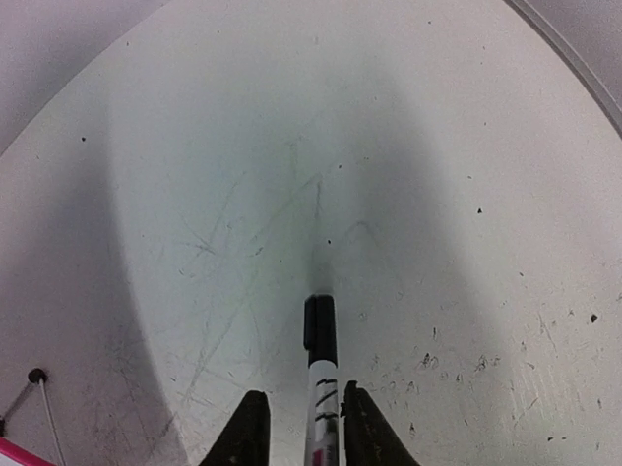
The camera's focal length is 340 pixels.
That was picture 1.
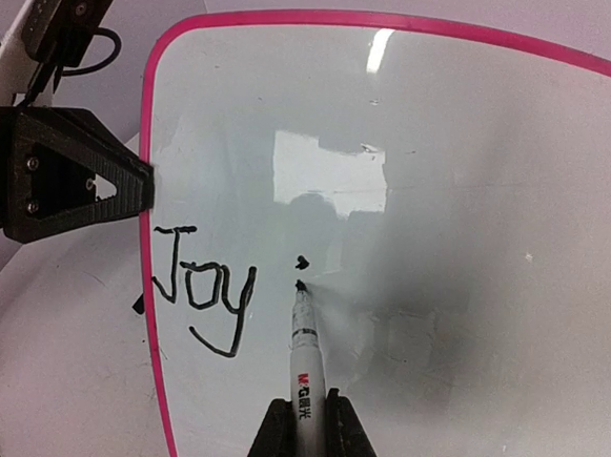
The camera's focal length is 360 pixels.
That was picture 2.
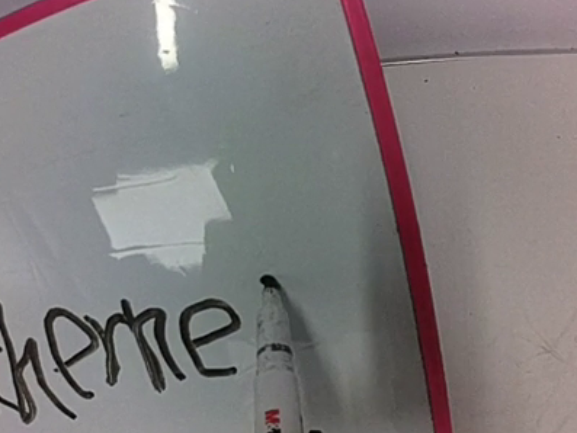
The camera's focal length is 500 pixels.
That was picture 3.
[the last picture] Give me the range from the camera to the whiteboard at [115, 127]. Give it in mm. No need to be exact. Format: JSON {"answer_mm": 131}
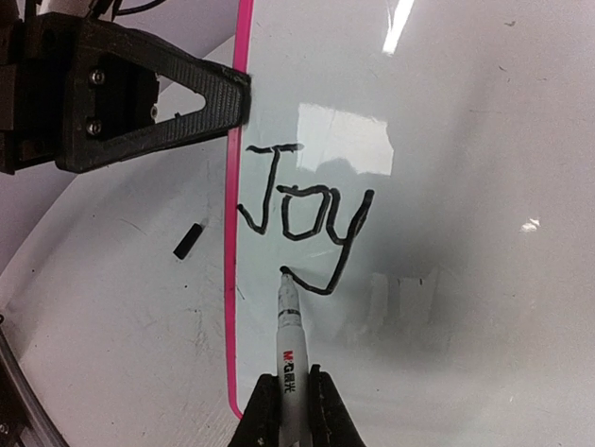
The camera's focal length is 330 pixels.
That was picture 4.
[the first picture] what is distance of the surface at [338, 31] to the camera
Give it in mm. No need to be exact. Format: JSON {"answer_mm": 205}
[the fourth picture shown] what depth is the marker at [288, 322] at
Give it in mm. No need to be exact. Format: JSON {"answer_mm": 112}
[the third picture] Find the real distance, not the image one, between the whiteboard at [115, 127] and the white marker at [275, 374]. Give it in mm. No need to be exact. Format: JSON {"answer_mm": 78}
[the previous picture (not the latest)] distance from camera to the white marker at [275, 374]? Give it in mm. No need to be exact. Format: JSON {"answer_mm": 105}
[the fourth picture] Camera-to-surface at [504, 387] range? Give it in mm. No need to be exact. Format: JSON {"answer_mm": 130}
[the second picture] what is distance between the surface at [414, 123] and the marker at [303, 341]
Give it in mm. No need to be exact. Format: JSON {"answer_mm": 81}
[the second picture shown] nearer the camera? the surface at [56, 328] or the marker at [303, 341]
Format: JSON {"answer": "marker at [303, 341]"}
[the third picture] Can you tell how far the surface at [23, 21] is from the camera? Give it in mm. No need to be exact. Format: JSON {"answer_mm": 124}
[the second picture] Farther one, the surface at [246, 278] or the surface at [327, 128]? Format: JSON {"answer": "surface at [246, 278]"}
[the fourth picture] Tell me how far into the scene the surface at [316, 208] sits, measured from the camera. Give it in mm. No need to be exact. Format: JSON {"answer_mm": 126}
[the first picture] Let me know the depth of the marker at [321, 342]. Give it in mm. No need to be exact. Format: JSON {"answer_mm": 143}
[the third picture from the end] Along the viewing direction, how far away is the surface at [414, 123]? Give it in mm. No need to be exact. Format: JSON {"answer_mm": 115}
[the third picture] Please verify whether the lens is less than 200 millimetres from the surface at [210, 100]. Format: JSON {"answer": true}
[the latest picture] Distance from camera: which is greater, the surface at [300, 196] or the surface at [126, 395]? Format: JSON {"answer": "surface at [126, 395]"}
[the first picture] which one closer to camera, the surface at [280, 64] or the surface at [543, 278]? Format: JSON {"answer": "surface at [543, 278]"}
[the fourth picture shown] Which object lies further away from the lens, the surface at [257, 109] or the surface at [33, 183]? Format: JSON {"answer": "surface at [33, 183]"}
